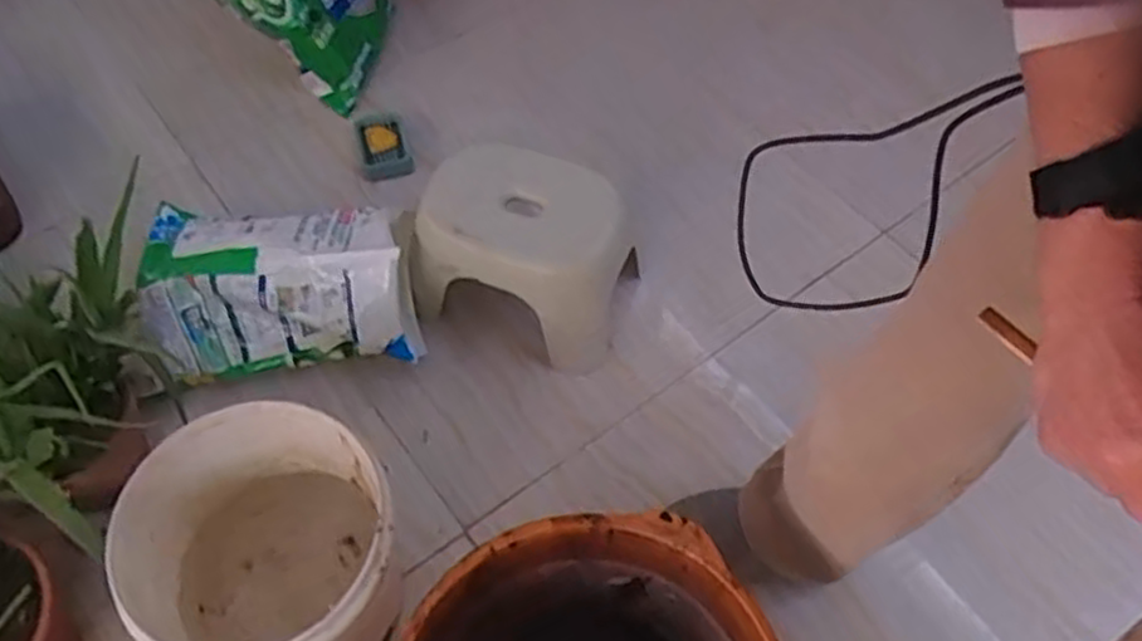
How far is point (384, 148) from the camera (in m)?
1.410
